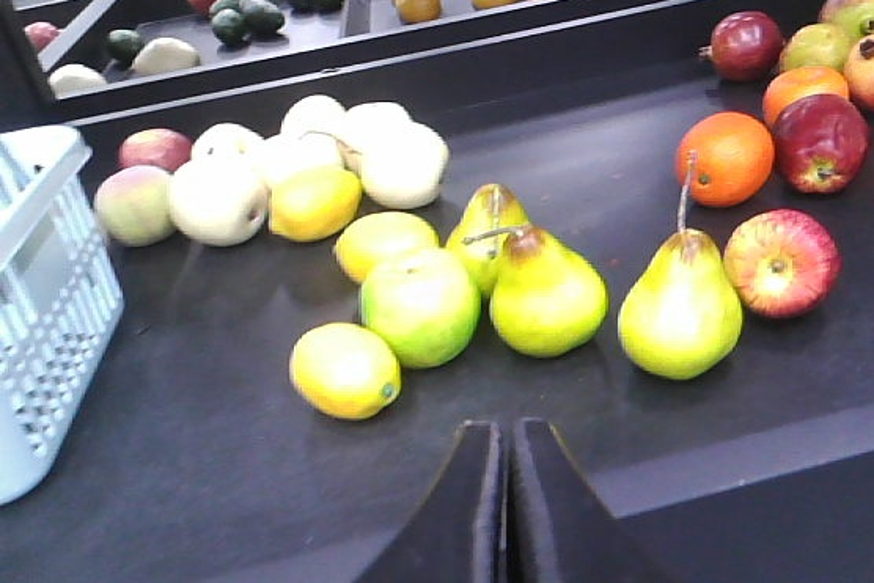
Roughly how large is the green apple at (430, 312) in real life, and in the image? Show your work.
True span ~ 8.3 cm
Edges: (382, 261), (464, 347)
Span in the image = sqrt((464 - 382)**2 + (347 - 261)**2) = 119 px
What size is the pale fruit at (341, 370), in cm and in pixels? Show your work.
True span ~ 7.3 cm
Edges: (290, 370), (400, 370)
Span in the image = 400 - 290 = 110 px
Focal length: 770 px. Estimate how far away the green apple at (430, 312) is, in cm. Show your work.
Distance = focal length * true span / span in the image = 770 * 8.3 / 119 = 53.7 cm
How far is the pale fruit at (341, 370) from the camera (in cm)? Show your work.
Distance = focal length * true span / span in the image = 770 * 7.3 / 110 = 51.1 cm
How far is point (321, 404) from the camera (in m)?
0.49
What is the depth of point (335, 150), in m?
0.77
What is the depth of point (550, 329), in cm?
50.0
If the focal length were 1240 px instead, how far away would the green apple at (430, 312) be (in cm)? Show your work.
Distance = focal length * true span / span in the image = 1240 * 8.3 / 119 = 86.5 cm
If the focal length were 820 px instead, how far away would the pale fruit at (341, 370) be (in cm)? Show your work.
Distance = focal length * true span / span in the image = 820 * 7.3 / 110 = 54.4 cm
